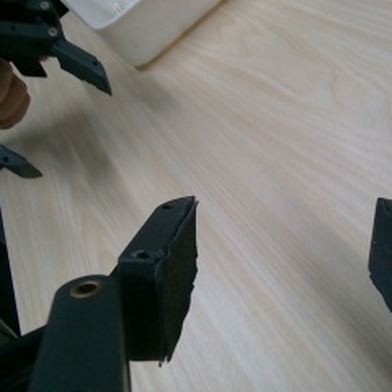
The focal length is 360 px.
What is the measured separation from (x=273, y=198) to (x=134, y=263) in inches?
5.08

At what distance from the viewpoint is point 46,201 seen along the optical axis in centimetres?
30.6

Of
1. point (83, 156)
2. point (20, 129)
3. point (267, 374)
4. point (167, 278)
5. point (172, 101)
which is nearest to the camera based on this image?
point (167, 278)

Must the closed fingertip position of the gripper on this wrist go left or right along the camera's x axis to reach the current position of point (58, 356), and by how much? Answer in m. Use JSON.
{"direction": "left", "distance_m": 0.045}

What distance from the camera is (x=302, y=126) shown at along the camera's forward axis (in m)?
0.20

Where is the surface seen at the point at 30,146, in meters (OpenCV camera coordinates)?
(-0.161, -0.049, 0.377)

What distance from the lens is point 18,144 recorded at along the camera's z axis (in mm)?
392

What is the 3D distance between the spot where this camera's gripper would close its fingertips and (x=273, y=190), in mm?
83

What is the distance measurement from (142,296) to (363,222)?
0.12 metres

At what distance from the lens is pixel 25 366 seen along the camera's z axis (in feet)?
0.22

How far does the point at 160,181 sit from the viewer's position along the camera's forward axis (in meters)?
0.24

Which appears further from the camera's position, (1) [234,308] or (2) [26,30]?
(2) [26,30]

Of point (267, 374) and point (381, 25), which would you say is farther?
point (381, 25)

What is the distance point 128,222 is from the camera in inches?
9.48

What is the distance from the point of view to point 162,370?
0.568 ft

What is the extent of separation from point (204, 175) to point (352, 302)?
11.8cm

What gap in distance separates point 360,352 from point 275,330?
0.04m

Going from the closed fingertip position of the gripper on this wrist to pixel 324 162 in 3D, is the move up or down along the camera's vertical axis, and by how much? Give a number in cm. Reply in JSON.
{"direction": "up", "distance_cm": 2.4}

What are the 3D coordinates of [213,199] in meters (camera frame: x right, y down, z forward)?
(0.011, 0.002, 0.211)

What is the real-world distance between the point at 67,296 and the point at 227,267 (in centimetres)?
12.2

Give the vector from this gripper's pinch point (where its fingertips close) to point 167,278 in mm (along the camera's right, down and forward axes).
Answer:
(-31, 10, -35)

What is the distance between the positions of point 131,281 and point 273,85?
0.645ft

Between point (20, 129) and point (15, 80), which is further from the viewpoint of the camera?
point (20, 129)

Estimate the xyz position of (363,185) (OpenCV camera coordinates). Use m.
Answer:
(0.081, -0.005, 0.163)

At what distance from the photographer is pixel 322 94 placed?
0.679 feet

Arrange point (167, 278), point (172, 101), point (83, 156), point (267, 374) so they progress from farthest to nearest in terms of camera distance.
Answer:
1. point (83, 156)
2. point (172, 101)
3. point (267, 374)
4. point (167, 278)

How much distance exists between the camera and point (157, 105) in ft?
0.97
